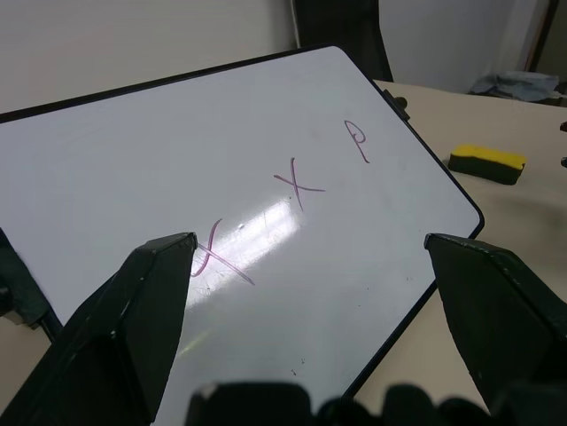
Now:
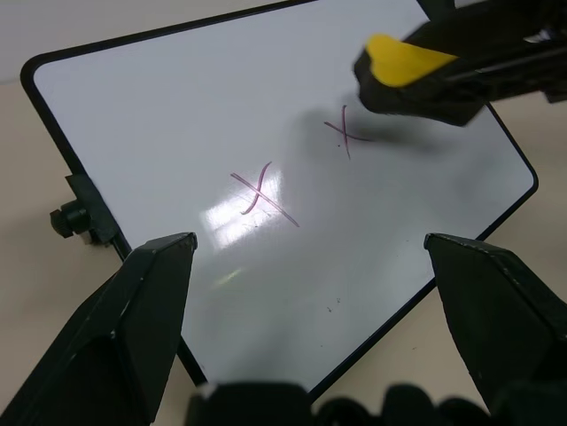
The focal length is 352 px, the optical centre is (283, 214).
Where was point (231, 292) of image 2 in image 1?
[184, 365]
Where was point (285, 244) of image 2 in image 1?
[241, 304]
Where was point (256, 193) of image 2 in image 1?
[207, 252]
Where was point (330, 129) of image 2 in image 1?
[280, 181]
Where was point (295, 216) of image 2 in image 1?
[249, 274]
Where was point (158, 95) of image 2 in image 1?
[96, 158]
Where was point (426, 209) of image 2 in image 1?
[383, 253]
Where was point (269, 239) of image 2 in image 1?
[224, 300]
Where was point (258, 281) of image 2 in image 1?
[213, 349]
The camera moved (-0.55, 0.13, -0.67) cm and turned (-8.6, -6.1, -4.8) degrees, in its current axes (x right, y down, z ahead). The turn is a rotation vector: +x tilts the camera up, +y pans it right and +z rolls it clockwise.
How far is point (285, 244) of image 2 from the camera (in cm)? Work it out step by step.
Match in image 1: (241, 304)
Lens distortion: small
Without the rotation = (241, 304) rotated by (8.6, 6.1, 4.8) degrees = (274, 247)
Shift in x = 274 - 285 = -11 px
Pixels from centre = 274 - 283 = -9 px
Depth = (focal length * move right - pixels from centre * move ahead) / shift = (352 * (-0.55) - (-9) * (-0.67)) / (-11) = (-193.6 - 6.03) / (-11) = -199.63 / (-11) = 18.1 cm
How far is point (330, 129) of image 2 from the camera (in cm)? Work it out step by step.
Match in image 1: (280, 181)
Lens distortion: small
Without the rotation = (280, 181) rotated by (8.6, 6.1, 4.8) degrees = (323, 128)
Shift in x = 323 - 330 = -7 px, too small to triangulate
Depth by eye: about 21.3 cm
